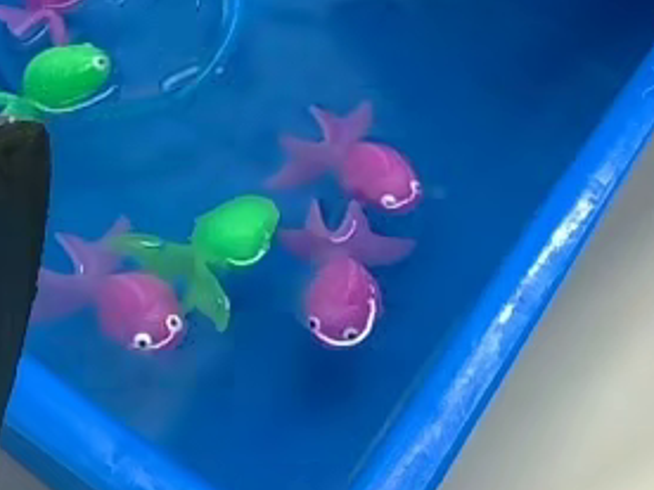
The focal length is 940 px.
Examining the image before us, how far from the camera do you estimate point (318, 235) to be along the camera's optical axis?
23.5 cm

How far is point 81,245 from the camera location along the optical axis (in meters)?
0.225

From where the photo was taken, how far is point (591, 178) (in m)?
0.185

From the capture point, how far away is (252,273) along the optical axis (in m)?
0.227

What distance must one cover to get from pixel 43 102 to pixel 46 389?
0.394ft

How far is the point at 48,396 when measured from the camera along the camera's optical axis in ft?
0.489

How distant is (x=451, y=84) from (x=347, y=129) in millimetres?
40

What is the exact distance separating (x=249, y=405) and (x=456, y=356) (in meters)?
0.065

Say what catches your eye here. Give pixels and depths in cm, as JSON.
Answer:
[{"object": "toy fish", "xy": [347, 164], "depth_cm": 24.6}]

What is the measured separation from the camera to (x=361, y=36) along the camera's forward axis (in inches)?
11.31

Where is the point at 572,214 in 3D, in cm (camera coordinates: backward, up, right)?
(-18.0, 0.6, 4.7)

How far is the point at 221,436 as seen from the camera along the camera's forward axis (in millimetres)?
206

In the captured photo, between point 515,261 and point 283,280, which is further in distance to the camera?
point 283,280

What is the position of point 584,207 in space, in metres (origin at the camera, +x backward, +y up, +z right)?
(-0.181, 0.008, 0.050)

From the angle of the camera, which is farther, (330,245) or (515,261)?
(330,245)

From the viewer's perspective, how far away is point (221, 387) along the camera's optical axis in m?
0.211
